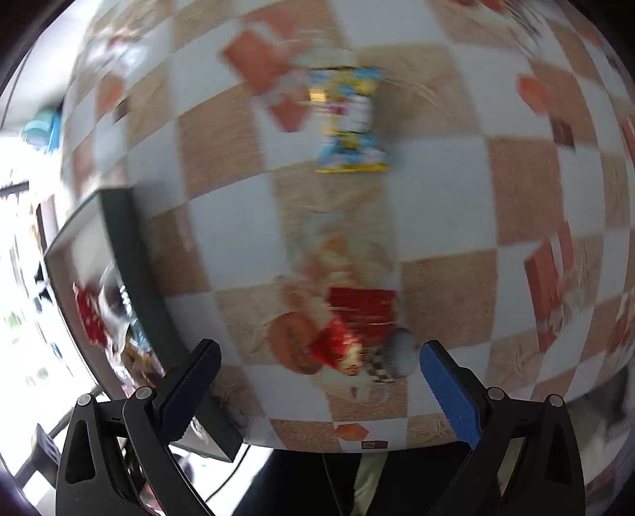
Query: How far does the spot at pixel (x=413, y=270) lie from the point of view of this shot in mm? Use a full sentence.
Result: Along the camera's viewing axis, the spot at pixel (x=413, y=270) is 153 mm out.
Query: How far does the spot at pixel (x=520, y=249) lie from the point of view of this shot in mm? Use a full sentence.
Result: Along the camera's viewing axis, the spot at pixel (x=520, y=249) is 133 mm out.
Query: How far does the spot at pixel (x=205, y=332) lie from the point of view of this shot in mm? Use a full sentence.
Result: Along the camera's viewing axis, the spot at pixel (x=205, y=332) is 198 mm out.
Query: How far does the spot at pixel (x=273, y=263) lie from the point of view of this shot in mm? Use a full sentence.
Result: Along the camera's viewing axis, the spot at pixel (x=273, y=263) is 168 mm out.
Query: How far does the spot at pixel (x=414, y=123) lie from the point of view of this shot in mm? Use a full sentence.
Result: Along the camera's viewing axis, the spot at pixel (x=414, y=123) is 125 mm out.
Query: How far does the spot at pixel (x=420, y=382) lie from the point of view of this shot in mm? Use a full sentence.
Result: Along the camera's viewing axis, the spot at pixel (x=420, y=382) is 178 mm out.
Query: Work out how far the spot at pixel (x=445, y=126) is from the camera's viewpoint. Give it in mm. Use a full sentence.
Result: From the viewpoint of this photo, the spot at pixel (x=445, y=126) is 121 mm away.
